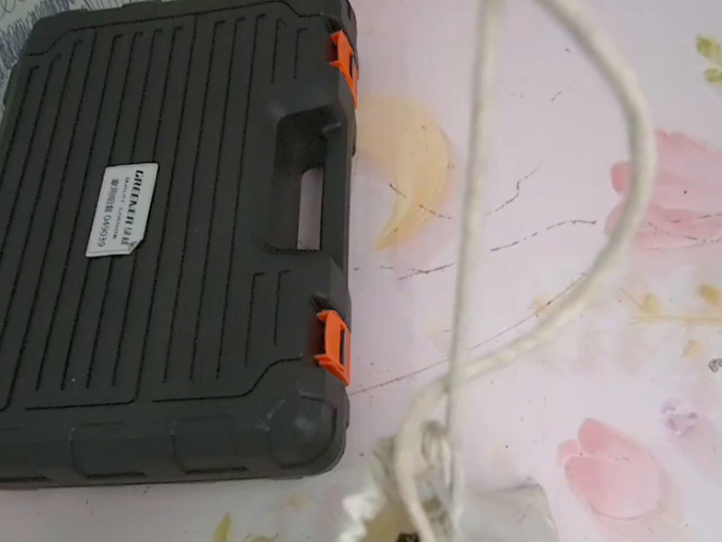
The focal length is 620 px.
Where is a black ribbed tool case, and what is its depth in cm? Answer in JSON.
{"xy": [143, 343], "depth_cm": 39.2}
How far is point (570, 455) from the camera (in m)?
0.41
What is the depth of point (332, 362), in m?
0.39
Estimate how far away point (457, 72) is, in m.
0.54
